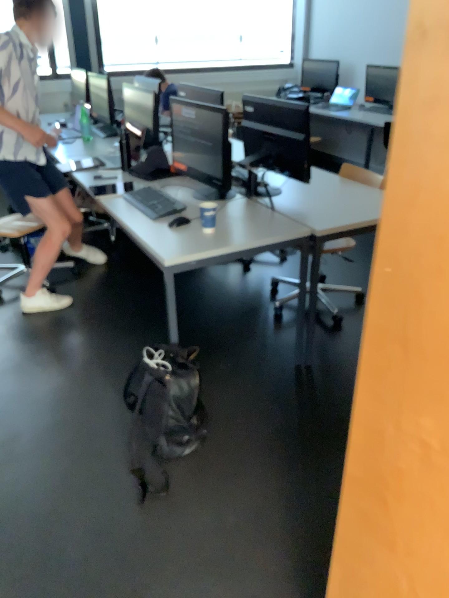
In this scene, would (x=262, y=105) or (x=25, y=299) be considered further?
(x=25, y=299)

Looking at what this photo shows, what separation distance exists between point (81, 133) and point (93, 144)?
0.19 meters

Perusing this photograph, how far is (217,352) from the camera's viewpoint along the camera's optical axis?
2693mm

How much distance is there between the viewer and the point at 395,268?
676 millimetres

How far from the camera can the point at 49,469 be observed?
1969 mm

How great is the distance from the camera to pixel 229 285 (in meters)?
3.42

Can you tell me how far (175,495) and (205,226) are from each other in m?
1.14

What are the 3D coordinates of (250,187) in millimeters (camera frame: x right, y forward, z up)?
(142, 2680, 561)

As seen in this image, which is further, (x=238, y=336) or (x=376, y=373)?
(x=238, y=336)

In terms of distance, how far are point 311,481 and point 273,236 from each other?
1028 millimetres

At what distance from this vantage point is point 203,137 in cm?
264

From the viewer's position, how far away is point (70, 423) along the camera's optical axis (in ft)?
7.24

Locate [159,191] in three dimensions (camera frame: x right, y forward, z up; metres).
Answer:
(-0.36, 2.79, 0.56)

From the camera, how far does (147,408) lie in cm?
196

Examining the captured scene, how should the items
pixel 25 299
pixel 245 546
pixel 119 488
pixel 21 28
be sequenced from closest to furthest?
1. pixel 245 546
2. pixel 119 488
3. pixel 21 28
4. pixel 25 299

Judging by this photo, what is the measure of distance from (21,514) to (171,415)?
0.62 metres

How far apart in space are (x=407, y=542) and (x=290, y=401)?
5.08 ft

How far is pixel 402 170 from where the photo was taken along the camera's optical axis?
0.63 m

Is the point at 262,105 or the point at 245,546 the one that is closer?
the point at 245,546

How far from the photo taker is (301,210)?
2.54 meters

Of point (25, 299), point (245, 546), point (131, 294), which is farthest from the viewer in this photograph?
point (131, 294)

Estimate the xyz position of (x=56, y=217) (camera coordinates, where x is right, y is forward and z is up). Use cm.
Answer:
(-96, 289, 43)

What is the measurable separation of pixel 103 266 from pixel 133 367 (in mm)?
1777
